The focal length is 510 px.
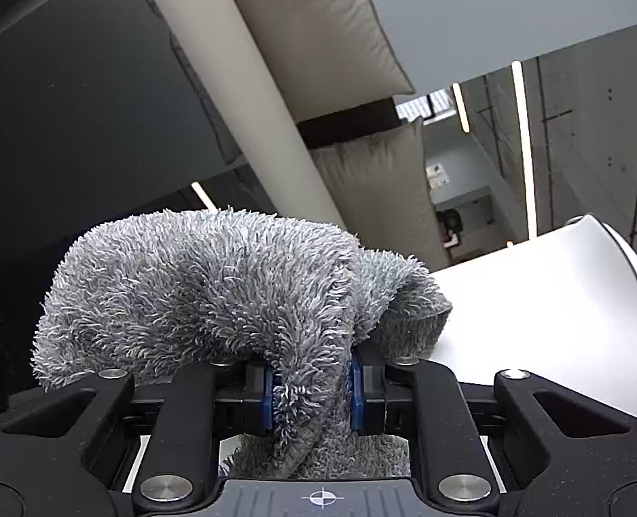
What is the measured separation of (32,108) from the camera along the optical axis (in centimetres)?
174.0

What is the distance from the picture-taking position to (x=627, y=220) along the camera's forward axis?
5.959 metres

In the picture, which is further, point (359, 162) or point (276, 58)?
point (359, 162)

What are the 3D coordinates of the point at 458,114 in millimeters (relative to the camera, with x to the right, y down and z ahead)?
(2288, -2337, 7810)

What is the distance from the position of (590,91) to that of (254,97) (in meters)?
6.327

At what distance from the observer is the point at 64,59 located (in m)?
1.608

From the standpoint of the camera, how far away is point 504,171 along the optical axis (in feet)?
24.385

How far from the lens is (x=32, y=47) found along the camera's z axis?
154.9cm

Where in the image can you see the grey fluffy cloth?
(220, 286)

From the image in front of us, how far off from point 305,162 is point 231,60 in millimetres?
534

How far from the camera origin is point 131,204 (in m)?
2.193

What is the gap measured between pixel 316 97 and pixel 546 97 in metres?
6.563

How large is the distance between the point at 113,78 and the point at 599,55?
5.673m

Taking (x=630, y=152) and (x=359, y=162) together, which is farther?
(x=630, y=152)

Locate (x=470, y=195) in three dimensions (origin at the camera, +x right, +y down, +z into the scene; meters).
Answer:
(2.329, -0.945, 7.478)

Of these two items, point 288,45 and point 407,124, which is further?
point 407,124

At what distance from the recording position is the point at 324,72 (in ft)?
4.588

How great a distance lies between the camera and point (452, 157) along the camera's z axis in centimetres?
769.8
